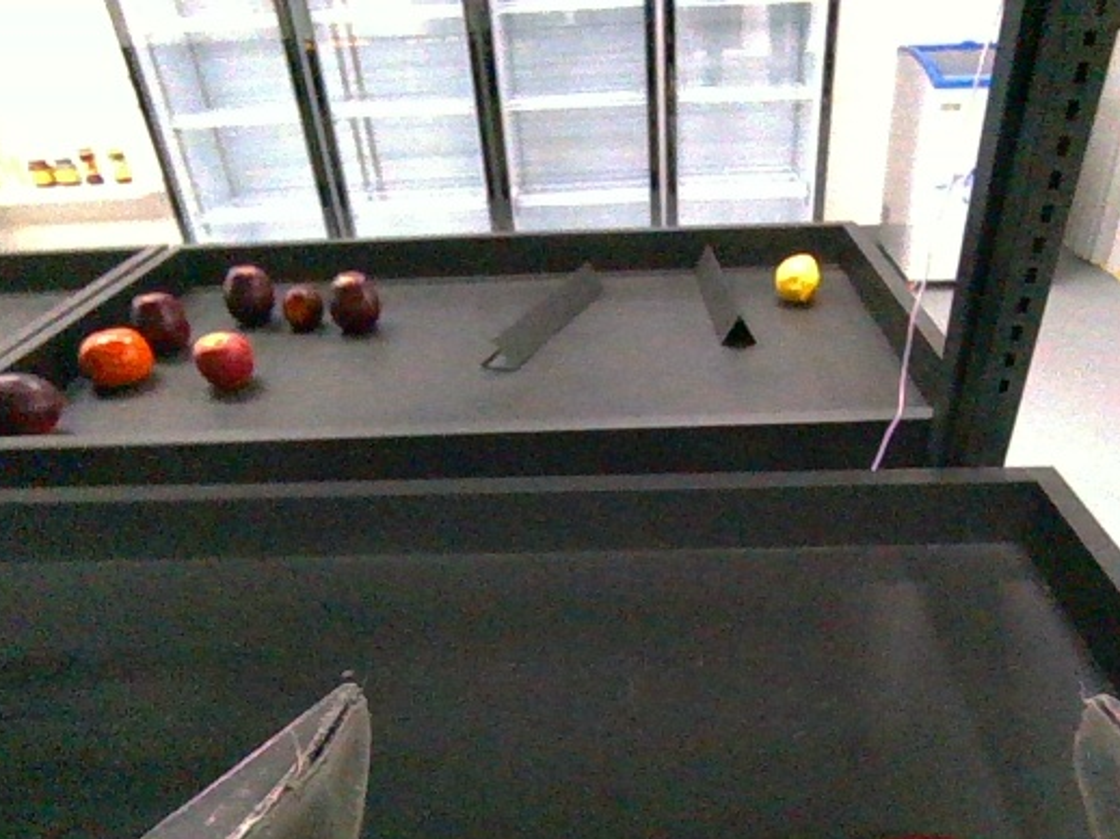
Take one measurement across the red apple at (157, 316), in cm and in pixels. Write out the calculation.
Actual span ≈ 8.5 cm
Endpoints: (148, 293), (171, 352)
Apparent span = √((171 - 148)² + (352 - 293)²) = 63 px
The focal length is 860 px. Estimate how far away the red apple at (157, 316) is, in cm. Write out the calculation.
Distance = focal length × actual span / apparent span = 860 × 8.5 / 63 = 116.0 cm
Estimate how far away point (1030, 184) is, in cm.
65.7
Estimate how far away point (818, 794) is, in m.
0.578
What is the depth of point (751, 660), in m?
0.693
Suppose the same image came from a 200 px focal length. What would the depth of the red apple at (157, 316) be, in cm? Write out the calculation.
Distance = focal length × actual span / apparent span = 200 × 8.5 / 63 = 27.0 cm
